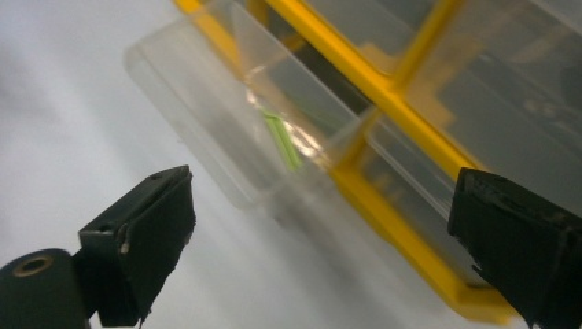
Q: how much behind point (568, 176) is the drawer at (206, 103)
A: 17.1 centimetres.
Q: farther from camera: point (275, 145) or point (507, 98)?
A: Point (275, 145).
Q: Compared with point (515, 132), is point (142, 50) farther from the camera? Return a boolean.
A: True
